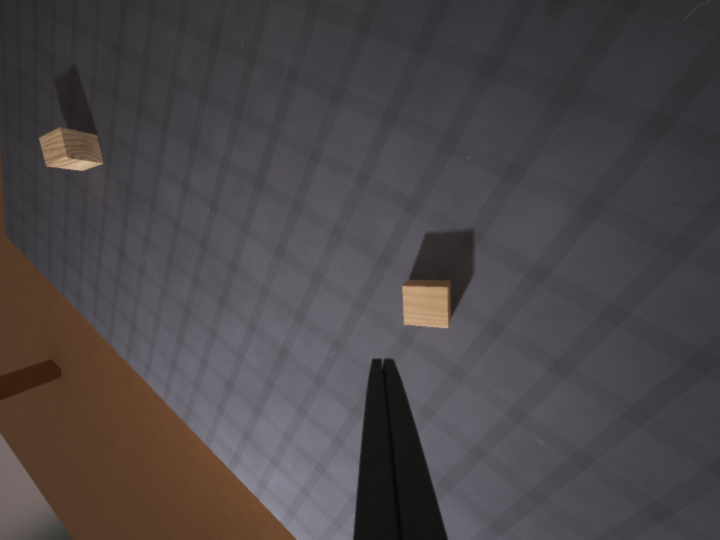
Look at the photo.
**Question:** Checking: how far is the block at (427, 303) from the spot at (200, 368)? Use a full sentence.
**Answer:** The distance separating the block at (427, 303) and the spot at (200, 368) is roughly 253 mm.

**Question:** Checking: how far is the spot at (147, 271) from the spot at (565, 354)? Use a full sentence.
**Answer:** The distance separating the spot at (147, 271) and the spot at (565, 354) is roughly 368 mm.

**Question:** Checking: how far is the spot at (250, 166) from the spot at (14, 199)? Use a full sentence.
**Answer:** The distance separating the spot at (250, 166) and the spot at (14, 199) is roughly 452 mm.

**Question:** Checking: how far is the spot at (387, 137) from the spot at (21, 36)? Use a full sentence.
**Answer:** The distance separating the spot at (387, 137) and the spot at (21, 36) is roughly 461 mm.

